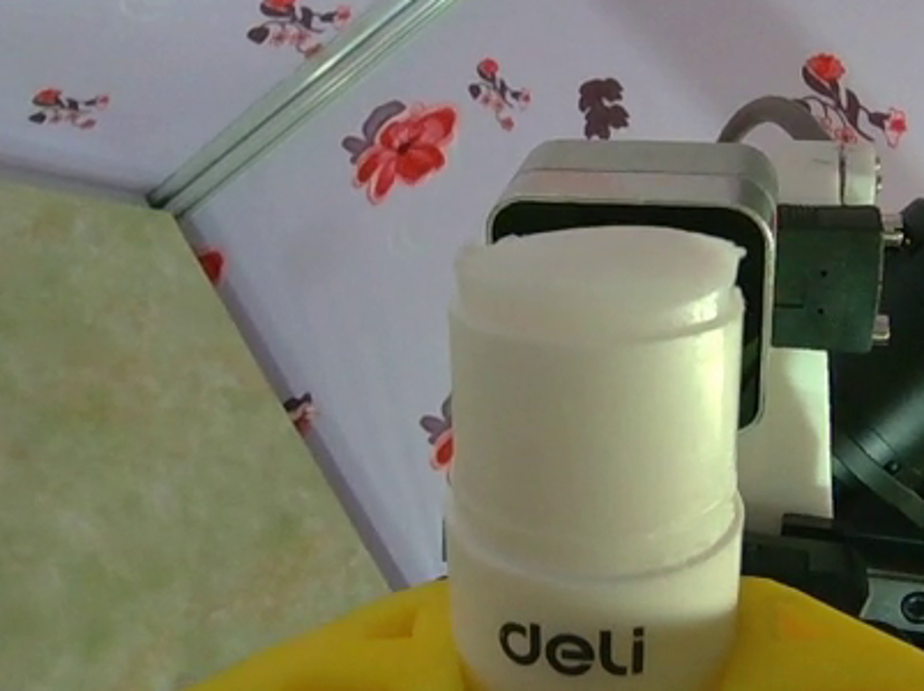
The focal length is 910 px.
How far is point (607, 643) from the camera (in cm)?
6.5
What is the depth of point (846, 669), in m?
0.073
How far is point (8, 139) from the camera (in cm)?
69.4
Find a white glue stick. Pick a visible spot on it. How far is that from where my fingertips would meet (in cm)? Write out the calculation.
Where the fingertips would meet: pixel (591, 579), depth ≈ 9.5 cm
White glue stick: pixel (593, 498), depth ≈ 6.3 cm
Ahead = object depth − fingertip depth = 6.3 − 9.5 = -3.2 cm
Right of the fingertips ≈ 0.0 cm
Down from the fingertips ≈ -1.6 cm
Distance = √(ahead² + right² + down²) = √((-3.2)² + 0.0² + (-1.6)²) = 3.6 cm
